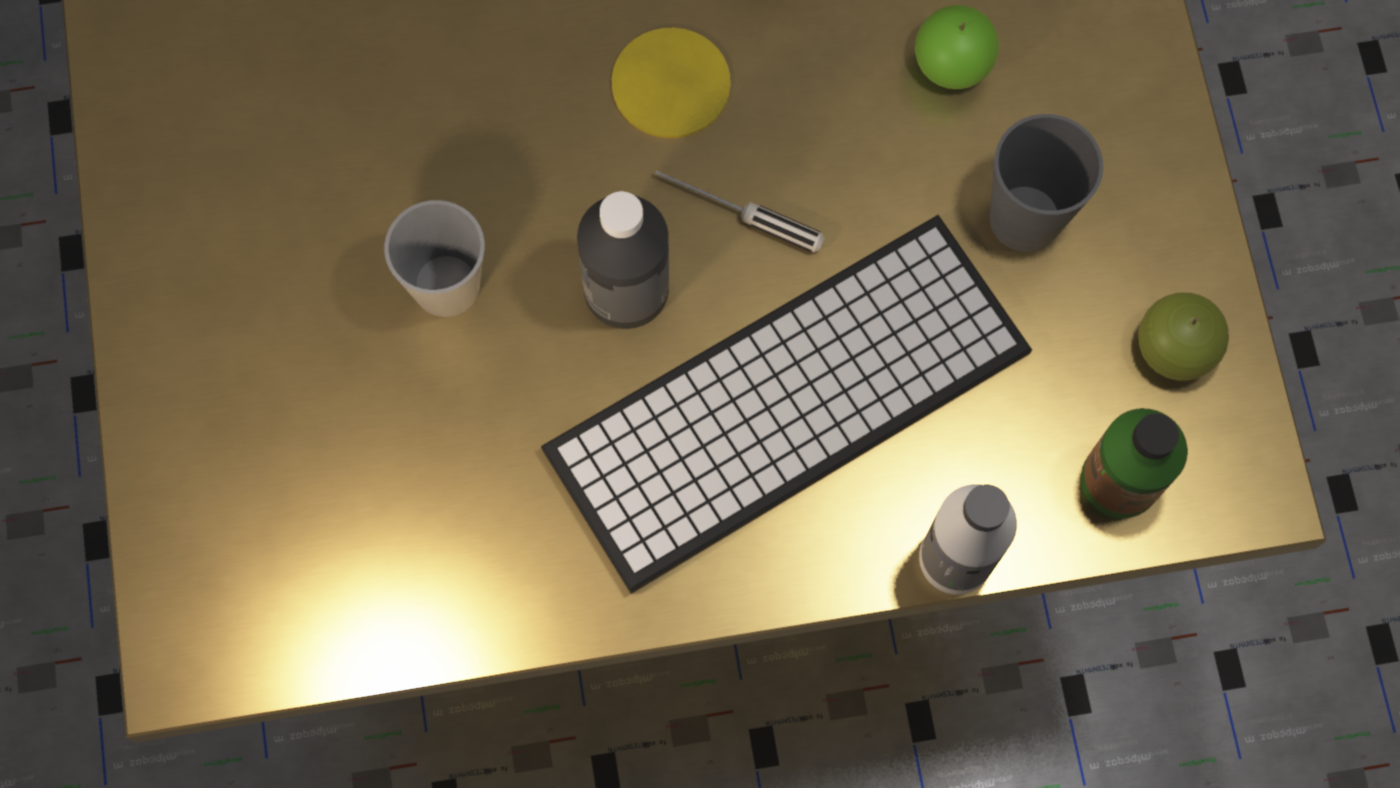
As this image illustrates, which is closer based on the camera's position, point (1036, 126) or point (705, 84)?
point (1036, 126)

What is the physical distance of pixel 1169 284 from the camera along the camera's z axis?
1.618 metres

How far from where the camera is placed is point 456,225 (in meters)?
1.565

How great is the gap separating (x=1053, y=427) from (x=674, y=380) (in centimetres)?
29.0

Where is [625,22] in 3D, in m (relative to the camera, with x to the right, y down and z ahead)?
(-0.060, -0.299, 1.678)

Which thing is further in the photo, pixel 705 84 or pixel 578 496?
pixel 705 84

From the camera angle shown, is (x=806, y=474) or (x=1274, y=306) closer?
(x=806, y=474)

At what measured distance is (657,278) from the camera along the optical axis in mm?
1528

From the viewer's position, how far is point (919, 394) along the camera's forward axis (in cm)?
157.2

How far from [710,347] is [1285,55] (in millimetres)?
1153

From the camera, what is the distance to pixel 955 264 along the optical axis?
1.603m

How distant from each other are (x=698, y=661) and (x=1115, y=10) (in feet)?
2.863

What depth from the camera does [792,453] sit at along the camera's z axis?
5.108ft

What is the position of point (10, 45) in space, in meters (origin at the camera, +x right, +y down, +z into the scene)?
(-0.804, -0.406, 2.429)

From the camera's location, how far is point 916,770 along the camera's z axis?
2.196 m

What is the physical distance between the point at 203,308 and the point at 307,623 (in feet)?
0.860

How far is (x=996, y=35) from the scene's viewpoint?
163.0 cm
